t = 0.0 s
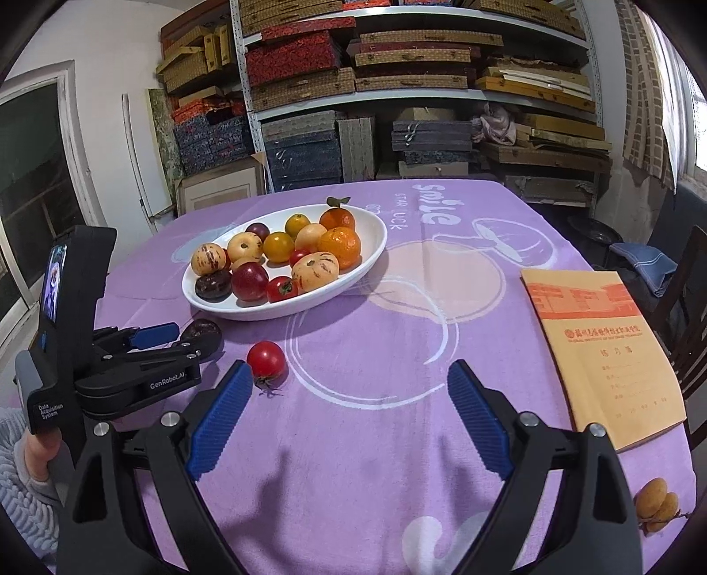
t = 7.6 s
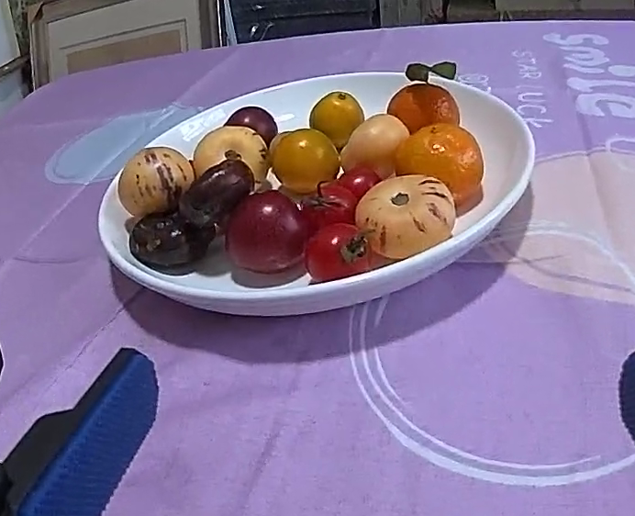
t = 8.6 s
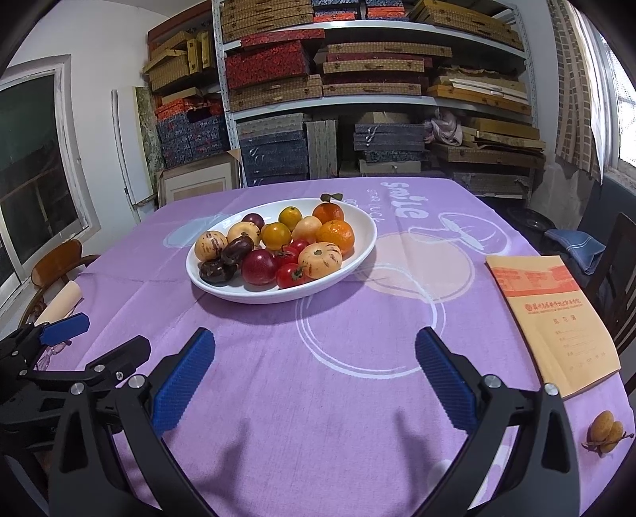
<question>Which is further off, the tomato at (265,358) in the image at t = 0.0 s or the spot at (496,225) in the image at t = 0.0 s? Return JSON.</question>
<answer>{"estimate": "spot at (496,225) in the image at t = 0.0 s"}</answer>
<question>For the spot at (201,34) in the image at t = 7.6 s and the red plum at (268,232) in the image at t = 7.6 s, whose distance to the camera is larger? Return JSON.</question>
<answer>{"estimate": "spot at (201,34) in the image at t = 7.6 s"}</answer>
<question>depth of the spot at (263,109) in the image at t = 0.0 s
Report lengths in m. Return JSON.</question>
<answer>{"estimate_m": 1.121}</answer>
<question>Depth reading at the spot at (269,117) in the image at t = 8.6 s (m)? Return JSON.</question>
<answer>{"estimate_m": 1.203}</answer>
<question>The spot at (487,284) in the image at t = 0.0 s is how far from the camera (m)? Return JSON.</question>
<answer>{"estimate_m": 0.261}</answer>
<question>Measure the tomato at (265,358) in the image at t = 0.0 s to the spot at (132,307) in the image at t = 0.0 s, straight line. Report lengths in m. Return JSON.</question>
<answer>{"estimate_m": 0.310}</answer>
